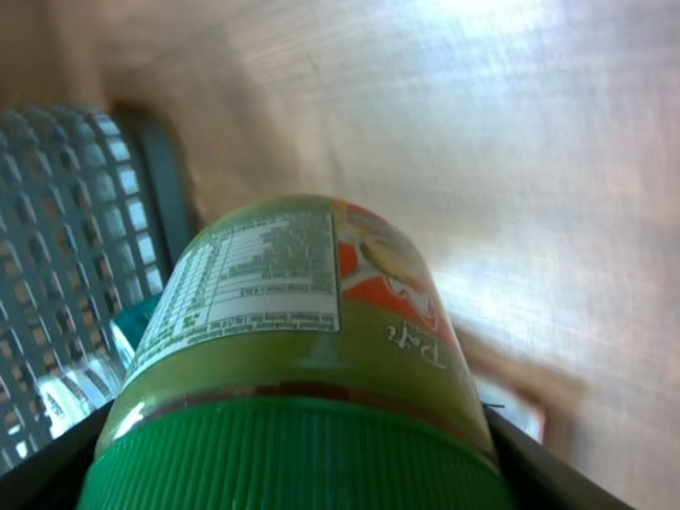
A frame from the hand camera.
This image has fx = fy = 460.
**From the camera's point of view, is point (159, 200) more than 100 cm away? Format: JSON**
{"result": false}

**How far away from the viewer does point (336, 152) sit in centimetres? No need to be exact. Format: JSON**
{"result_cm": 26}

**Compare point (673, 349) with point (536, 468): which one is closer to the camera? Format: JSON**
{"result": "point (536, 468)"}

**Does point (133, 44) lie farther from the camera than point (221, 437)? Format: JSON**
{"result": true}

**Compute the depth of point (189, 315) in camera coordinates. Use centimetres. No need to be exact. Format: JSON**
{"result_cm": 8}

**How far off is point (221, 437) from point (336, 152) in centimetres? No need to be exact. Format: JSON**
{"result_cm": 21}

